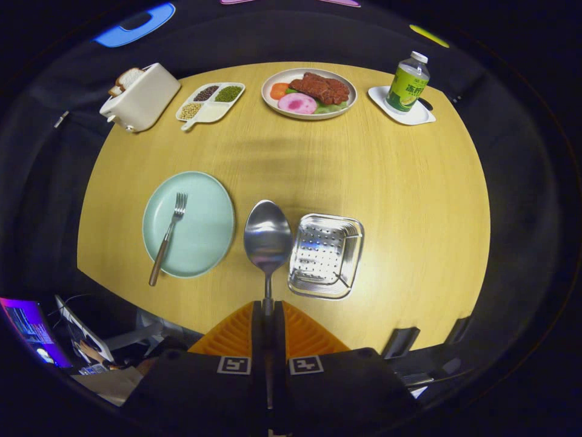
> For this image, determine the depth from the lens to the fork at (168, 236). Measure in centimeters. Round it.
32 cm
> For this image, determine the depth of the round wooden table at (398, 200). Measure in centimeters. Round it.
30 cm
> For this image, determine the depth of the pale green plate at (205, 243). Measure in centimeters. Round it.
32 cm
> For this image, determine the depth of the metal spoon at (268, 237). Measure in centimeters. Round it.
15 cm
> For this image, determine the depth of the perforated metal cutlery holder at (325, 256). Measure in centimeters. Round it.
29 cm
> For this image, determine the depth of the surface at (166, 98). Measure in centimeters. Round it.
37 cm
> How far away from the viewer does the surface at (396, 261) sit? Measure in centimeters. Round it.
28 cm
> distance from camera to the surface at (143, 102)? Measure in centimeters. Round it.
30 cm
